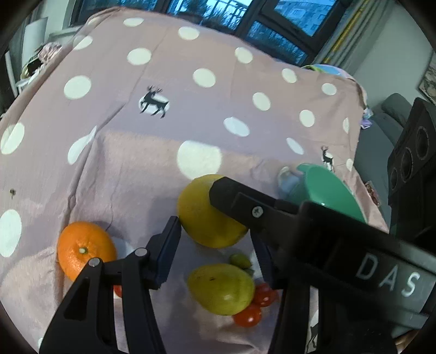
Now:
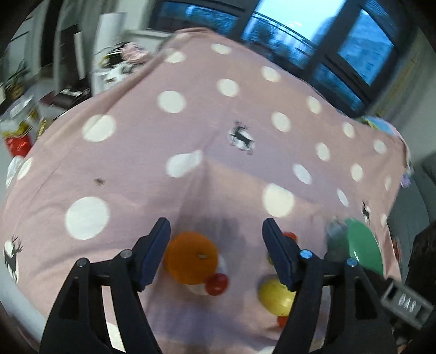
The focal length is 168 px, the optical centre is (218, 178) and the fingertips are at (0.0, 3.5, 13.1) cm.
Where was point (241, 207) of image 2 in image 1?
[148, 177]
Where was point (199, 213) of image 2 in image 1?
[94, 197]
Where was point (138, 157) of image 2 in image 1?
[44, 154]
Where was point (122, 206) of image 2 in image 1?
[30, 211]
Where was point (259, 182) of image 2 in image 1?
[170, 143]
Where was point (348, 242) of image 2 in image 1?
[309, 192]
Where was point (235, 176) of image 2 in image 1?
[136, 143]
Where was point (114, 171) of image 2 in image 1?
[23, 177]
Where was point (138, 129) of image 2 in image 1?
[44, 126]
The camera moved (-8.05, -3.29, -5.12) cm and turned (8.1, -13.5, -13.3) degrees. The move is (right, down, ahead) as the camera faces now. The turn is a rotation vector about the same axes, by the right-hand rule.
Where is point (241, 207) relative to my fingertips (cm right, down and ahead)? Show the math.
Match in image 1: (148, 177)
Lens distortion: too large to triangulate
Estimated depth ~ 27.3 cm
Right of the camera ~ 3.9 cm
Down from the camera ~ 4.8 cm
Offset = (right, down, depth) - fingertips = (3.9, 4.8, 27.3) - (0.0, 3.5, 13.1) = (3.9, 1.3, 14.2) cm
Between the fingers? no
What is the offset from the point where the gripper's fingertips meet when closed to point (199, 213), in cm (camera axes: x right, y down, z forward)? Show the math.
Match in image 1: (94, 197)
Lens distortion: too large to triangulate
Estimated depth ~ 23.2 cm
Right of the camera ~ -2.6 cm
Down from the camera ~ 5.0 cm
Offset = (right, down, depth) - fingertips = (-2.6, 5.0, 23.2) - (0.0, 3.5, 13.1) = (-2.6, 1.5, 10.1) cm
Between the fingers? no
